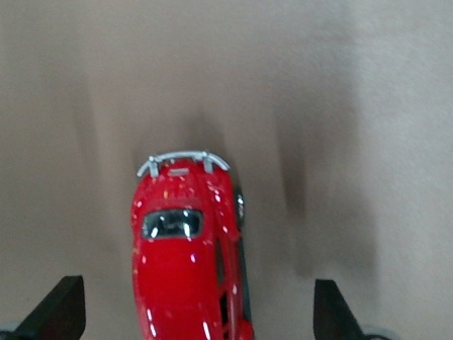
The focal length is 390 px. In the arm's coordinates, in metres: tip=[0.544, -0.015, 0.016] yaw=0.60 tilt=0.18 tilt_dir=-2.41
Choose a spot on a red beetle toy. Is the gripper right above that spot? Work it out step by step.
Red beetle toy: pixel (189, 277)
Going straight down, the gripper lands at: (203, 288)
Offset right in the image ≈ -0.001 m
Offset up in the image ≈ 0.013 m
Image right, in the arm's axes = (cos(yaw), sin(yaw)) = (cos(0.60), sin(0.60)) = (0.825, 0.565)
Image up, in the arm's axes = (-sin(yaw), cos(yaw)) = (-0.565, 0.825)
Move = offset right × image right + offset up × image up = -0.001 × (0.825, 0.565) + 0.013 × (-0.565, 0.825) = (-0.008, 0.010) m
Goal = tip + move = (0.544, -0.015) + (-0.008, 0.010) = (0.536, -0.005) m
Distance to move = √((-0.008)² + 0.010²) = 0.013 m
Lined up (within 0.02 m)? 0.013 < 0.02, so yes
